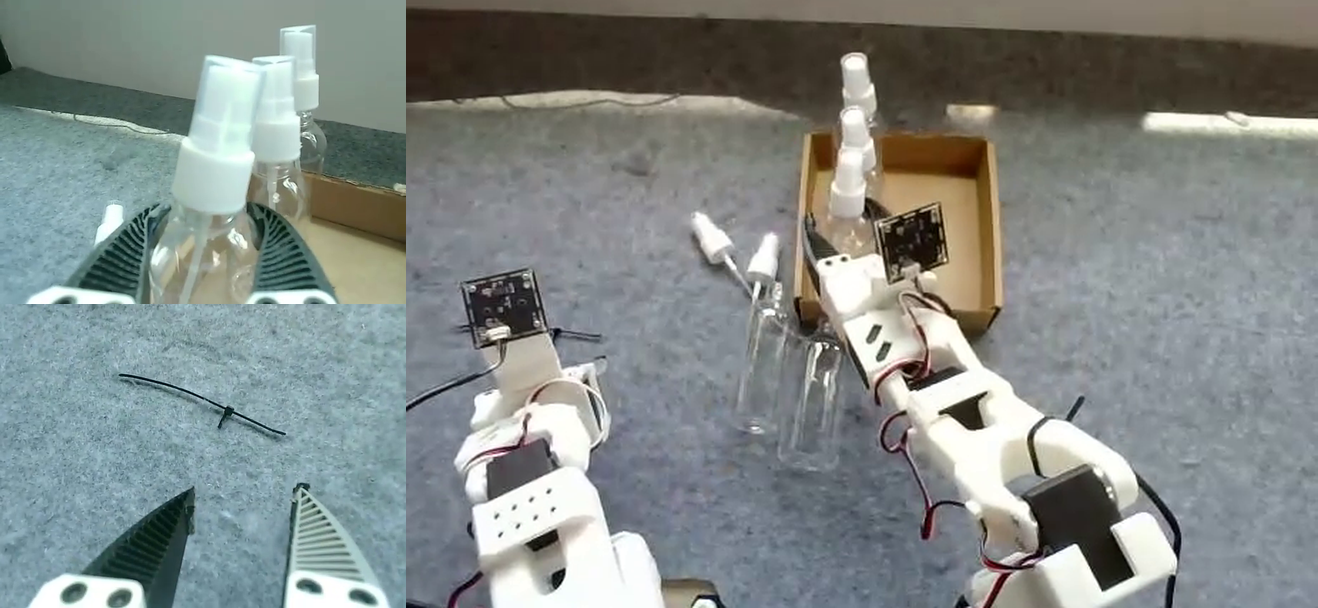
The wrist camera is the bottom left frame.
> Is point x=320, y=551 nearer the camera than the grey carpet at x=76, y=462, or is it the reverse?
Point x=320, y=551, by the look of it.
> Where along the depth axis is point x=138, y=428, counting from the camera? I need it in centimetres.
I'd say 17.7 cm.
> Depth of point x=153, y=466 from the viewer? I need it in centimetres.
About 17.0 cm.
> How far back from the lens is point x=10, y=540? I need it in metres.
I'd say 0.174 m.
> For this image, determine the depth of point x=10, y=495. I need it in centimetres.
Looks like 18.1 cm.
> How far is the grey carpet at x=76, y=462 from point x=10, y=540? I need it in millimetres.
~61 mm
